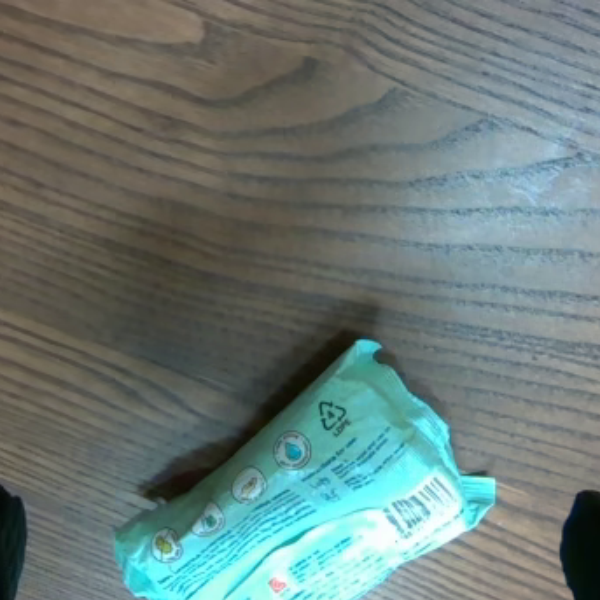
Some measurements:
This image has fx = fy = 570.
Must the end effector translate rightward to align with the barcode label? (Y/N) Y
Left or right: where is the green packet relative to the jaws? right
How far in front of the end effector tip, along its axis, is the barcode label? around 0.077 metres
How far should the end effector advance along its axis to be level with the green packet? around 0.076 metres
